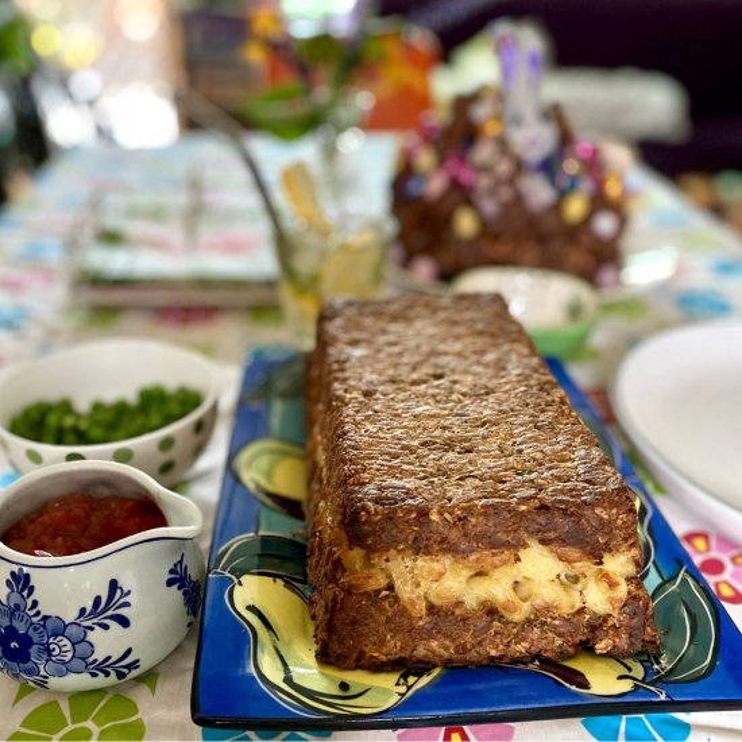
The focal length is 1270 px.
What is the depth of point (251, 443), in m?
0.79
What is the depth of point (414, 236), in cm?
109.5
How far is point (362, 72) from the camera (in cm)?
134.1
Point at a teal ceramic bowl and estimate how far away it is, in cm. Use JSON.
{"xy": [540, 304], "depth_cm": 100.9}
